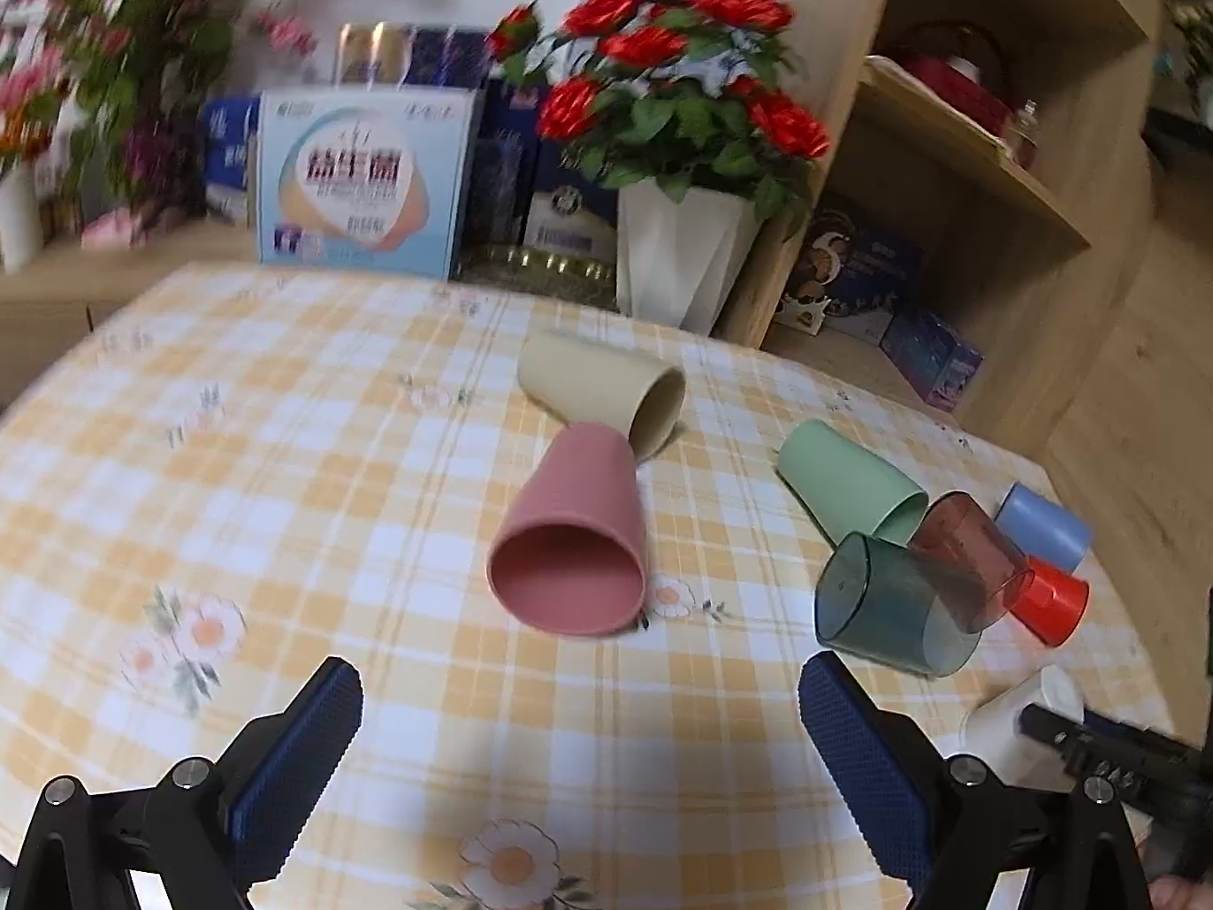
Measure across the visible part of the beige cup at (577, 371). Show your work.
True size ≈ 12.2 cm
Edge pixels: (525, 343), (675, 423)
Apparent size = √((675 - 525)² + (423 - 343)²) = 170 px
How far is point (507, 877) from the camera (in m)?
0.170
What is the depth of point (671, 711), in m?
0.240
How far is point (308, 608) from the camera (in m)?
0.236
